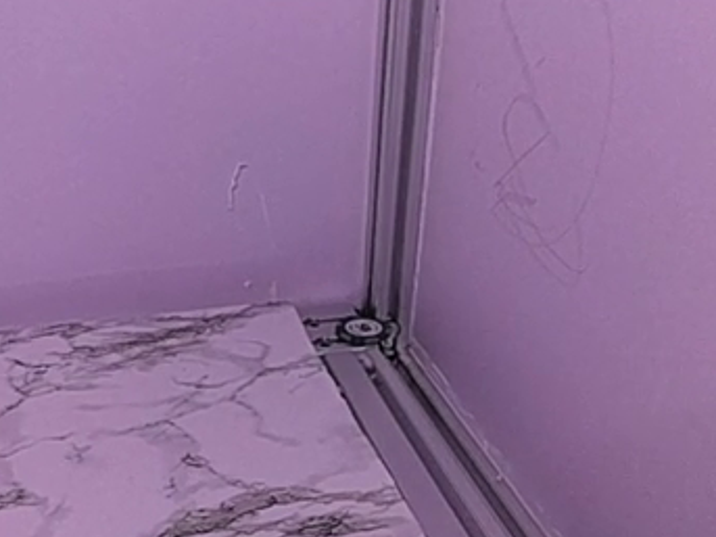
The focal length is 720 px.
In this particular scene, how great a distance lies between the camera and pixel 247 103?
46.2cm

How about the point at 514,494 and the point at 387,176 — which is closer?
the point at 514,494

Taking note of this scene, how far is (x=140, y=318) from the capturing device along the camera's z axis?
48.0 centimetres

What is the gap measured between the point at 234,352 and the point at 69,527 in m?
0.17

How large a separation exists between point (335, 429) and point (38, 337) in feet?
0.71

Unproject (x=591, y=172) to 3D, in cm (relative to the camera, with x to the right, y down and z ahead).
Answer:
(10.4, -4.4, 31.0)

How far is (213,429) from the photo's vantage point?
36.9 cm

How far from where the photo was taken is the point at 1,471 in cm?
32.2

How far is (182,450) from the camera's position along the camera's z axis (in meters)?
0.35

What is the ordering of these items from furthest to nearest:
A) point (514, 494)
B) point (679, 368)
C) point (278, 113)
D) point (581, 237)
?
1. point (278, 113)
2. point (514, 494)
3. point (581, 237)
4. point (679, 368)

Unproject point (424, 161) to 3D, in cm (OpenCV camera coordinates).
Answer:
(4.4, -7.1, 47.7)

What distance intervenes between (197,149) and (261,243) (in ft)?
0.28

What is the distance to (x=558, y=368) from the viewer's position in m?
0.35

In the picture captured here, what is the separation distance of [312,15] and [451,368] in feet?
0.81

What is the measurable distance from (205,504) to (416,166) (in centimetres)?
26.5

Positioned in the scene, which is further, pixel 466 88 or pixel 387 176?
pixel 387 176

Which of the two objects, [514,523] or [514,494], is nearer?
[514,523]

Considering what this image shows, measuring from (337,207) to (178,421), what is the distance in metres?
0.20

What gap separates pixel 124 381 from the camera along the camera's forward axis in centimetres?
40.7

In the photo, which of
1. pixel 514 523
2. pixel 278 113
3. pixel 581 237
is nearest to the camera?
pixel 581 237

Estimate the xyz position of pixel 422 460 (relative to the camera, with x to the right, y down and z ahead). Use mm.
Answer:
(35, 105, 385)

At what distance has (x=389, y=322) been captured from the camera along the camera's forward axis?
519 mm

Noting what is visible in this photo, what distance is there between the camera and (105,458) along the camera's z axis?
13.35 inches
